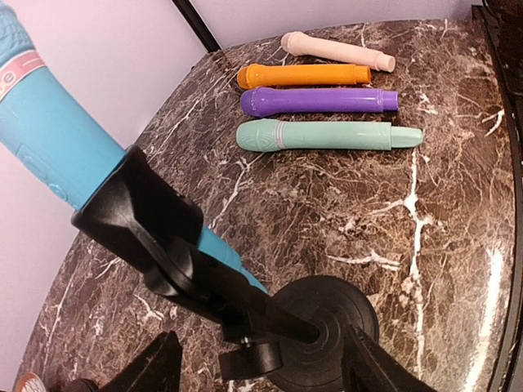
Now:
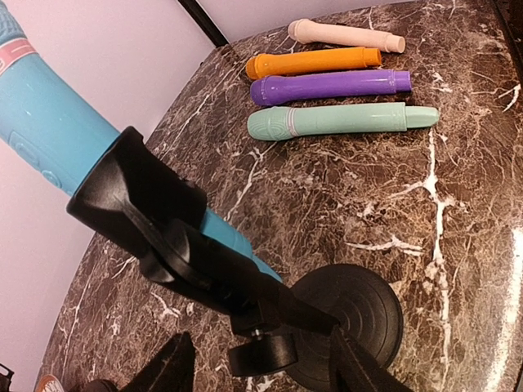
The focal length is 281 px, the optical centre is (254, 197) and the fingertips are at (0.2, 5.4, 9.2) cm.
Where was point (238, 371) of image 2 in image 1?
[229, 376]
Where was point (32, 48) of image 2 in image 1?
[41, 61]
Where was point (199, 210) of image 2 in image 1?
[197, 227]
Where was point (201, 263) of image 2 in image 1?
[202, 279]
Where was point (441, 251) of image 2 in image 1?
[418, 267]
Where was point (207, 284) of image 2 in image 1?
[205, 297]
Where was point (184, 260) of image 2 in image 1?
[187, 277]
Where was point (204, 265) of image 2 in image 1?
[204, 280]
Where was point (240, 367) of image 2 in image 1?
[232, 372]
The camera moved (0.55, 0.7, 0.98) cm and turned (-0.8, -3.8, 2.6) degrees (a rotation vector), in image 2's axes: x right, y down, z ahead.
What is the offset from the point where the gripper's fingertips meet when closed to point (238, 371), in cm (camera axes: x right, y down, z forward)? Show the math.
Same point in image 1: (229, 376)
Lens distortion: significant, but it mostly cancels in the depth
Corrected for the turn = (229, 376) rotated by (0.8, 3.8, -2.6) degrees = (256, 371)
Parallax in x = 256 - 238 = 18 px
Pixels from centre = 256 - 254 = 2 px
Depth = (focal length * move right - pixels from centre * move ahead) / parallax = (281 * 0.55 - 2 * 0.98) / 18 = (154.55 - 1.96) / 18 = 152.59 / 18 = 8.5 cm
Right of the camera: about -0.6 cm
Down from the camera: about 6.1 cm
From the fingertips = (right, down, depth) - fingertips = (-0.6, 6.1, 8.5) - (0.2, 5.4, 9.2) = (-0.8, 0.7, -0.7) cm
Between the fingers? yes
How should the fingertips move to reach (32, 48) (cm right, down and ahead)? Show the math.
Same point in image 1: (41, 61)
Lens distortion: too large to triangulate
Depth by eye: about 7.4 cm
Right of the camera: about -8.6 cm
Down from the camera: about -5.8 cm
From the fingertips = (right, down, depth) - fingertips = (-8.6, -5.8, 7.4) - (0.2, 5.4, 9.2) = (-8.8, -11.2, -1.8) cm
Between the fingers? no
